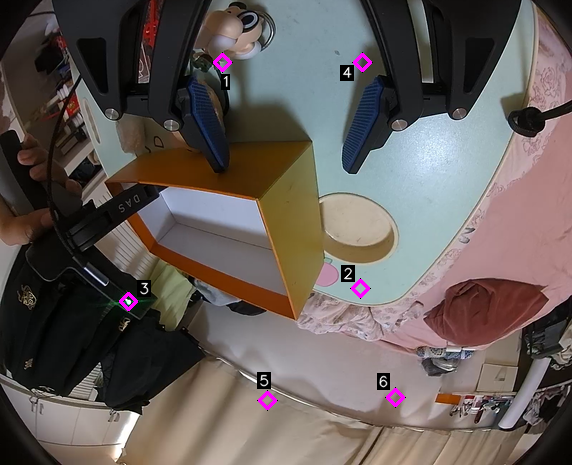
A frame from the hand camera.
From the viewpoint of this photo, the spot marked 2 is 24.6 centimeters away.
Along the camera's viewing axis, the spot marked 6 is 96.7 centimeters out.
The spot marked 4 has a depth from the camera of 8.5 centimeters.
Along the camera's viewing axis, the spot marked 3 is 14.2 centimeters out.
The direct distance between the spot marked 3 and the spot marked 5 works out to 135.5 centimeters.
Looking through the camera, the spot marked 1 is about 11.4 centimeters away.
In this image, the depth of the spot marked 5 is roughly 103.5 centimeters.
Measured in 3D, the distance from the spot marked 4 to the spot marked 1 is 9.1 centimeters.
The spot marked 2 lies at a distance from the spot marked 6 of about 141.4 centimeters.
